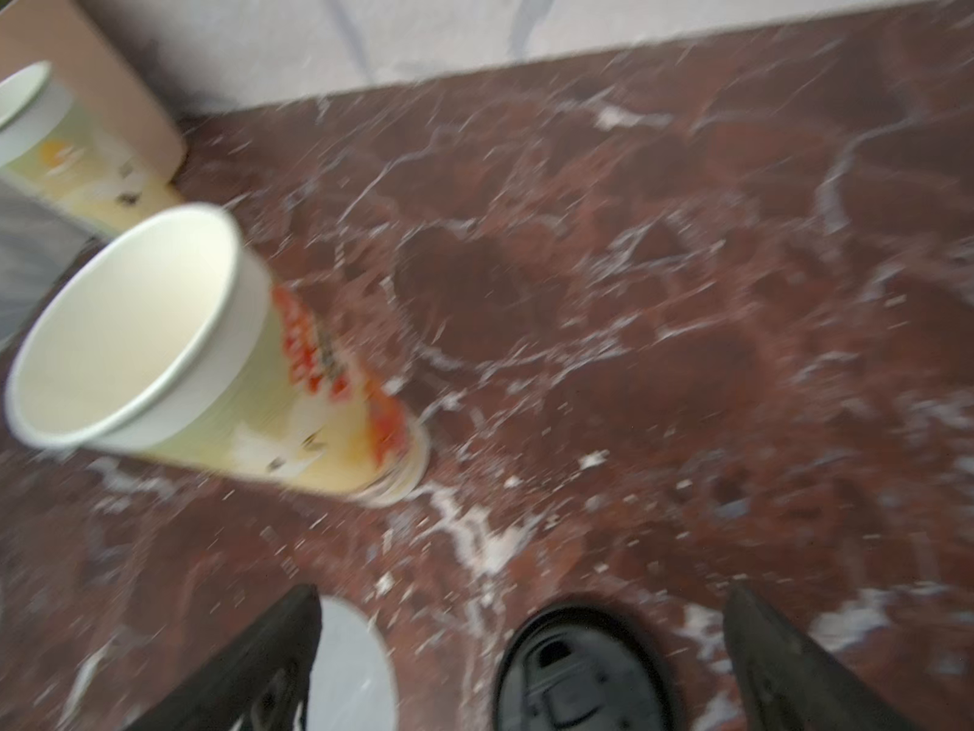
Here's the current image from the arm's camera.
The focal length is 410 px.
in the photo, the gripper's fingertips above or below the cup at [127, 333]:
below
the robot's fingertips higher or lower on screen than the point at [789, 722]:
higher
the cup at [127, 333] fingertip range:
175 mm
